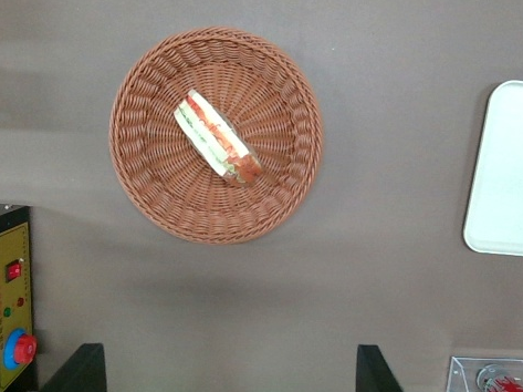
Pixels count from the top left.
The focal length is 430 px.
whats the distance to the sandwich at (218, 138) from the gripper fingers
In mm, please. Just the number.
407
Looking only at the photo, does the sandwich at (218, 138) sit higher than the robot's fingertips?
yes
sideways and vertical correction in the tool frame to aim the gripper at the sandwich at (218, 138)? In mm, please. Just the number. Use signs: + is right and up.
-46, 82
